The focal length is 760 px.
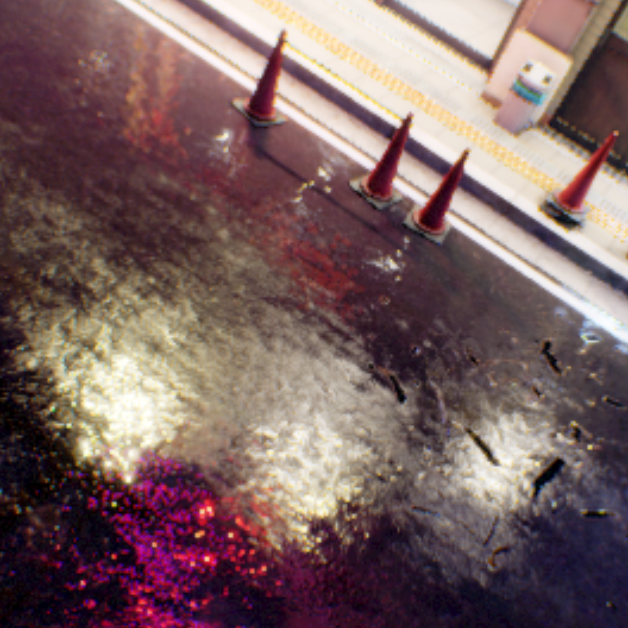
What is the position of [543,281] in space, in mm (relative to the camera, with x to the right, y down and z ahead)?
(2136, -294, 6845)

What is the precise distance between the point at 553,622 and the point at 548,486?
995mm

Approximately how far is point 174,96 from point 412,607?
4.90m

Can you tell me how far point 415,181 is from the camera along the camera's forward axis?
288 inches

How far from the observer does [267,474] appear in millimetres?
4488

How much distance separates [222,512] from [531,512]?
206 centimetres

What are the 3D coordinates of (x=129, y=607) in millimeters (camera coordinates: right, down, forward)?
(-865, 1411, 3730)

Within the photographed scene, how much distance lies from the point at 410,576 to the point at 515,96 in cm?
562

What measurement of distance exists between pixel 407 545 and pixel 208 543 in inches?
46.2

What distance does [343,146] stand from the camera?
7.36 meters

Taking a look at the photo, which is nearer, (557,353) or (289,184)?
(557,353)

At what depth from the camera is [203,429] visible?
15.0 ft

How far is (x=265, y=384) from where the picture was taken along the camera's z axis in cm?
497

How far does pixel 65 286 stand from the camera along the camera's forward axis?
16.5ft

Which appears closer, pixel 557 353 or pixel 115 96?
pixel 557 353

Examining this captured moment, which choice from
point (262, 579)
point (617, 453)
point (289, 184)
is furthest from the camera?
point (289, 184)

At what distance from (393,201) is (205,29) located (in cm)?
286

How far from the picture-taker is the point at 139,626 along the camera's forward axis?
3.68 metres

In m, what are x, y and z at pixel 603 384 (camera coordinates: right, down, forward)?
(2.40, 0.58, 6.07)

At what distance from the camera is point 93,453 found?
4.26m

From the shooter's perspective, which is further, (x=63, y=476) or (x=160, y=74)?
(x=160, y=74)

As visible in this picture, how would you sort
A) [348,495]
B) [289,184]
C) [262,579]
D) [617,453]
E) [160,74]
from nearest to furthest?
[262,579]
[348,495]
[617,453]
[289,184]
[160,74]

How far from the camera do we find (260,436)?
4.67 meters
